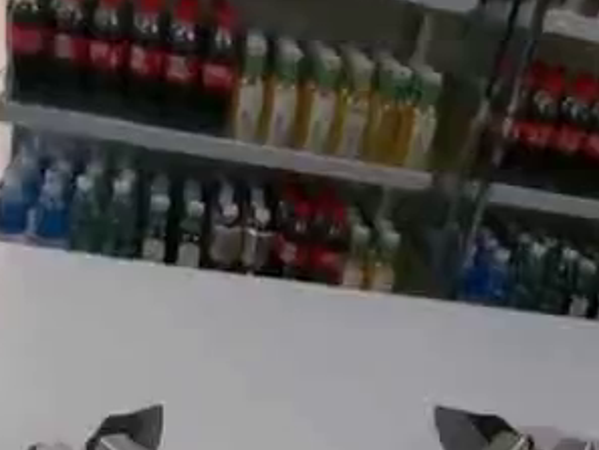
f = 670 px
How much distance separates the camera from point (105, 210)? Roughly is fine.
1.3 m.

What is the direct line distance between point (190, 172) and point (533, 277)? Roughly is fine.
0.8 m.

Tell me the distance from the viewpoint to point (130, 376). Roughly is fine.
0.4 m.

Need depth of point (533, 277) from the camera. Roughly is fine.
1.5 m.

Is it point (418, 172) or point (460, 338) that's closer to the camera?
Point (460, 338).

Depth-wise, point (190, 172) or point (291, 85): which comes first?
Point (291, 85).

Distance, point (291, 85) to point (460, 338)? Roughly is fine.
0.8 m.

